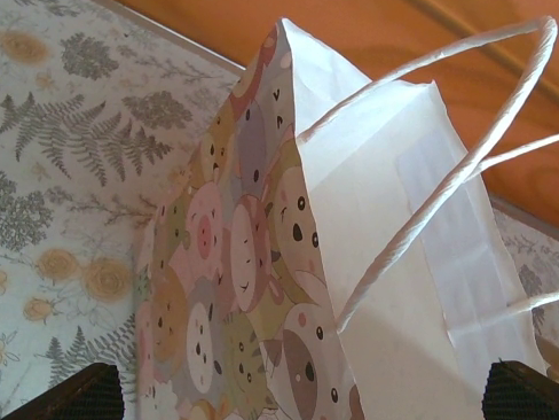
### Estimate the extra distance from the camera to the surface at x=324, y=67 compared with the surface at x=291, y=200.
4.7 centimeters.

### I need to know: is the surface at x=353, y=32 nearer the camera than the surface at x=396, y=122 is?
No.

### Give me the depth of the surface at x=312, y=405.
15.5 centimeters.

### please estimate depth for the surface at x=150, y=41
54.1 centimeters.

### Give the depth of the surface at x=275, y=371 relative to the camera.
17.9 centimeters.

